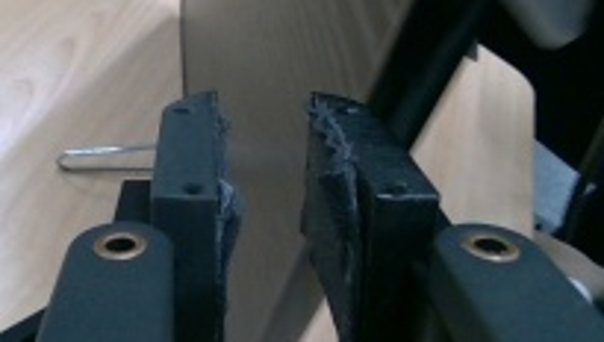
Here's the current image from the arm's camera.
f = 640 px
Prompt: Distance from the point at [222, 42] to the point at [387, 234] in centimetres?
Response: 19.6 centimetres

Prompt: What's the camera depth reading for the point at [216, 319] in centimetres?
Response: 8.5 centimetres

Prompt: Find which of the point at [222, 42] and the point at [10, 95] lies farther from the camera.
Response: the point at [10, 95]

